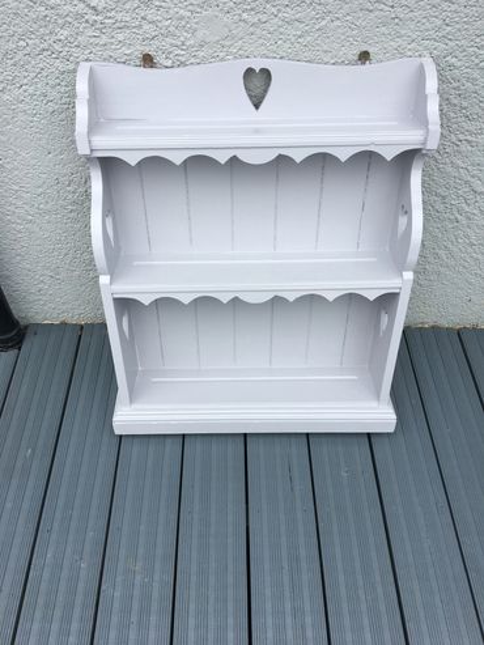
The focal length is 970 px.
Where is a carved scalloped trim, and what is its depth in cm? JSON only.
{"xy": [258, 153], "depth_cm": 168.1}
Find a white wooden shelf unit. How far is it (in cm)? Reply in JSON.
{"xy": [257, 240], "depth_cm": 191.6}
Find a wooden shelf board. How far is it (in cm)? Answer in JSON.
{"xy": [251, 135], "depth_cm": 168.0}
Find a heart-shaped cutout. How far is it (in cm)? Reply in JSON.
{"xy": [257, 84], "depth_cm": 178.5}
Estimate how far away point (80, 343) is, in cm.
228.2
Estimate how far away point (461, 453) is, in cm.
203.7
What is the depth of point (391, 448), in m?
2.052
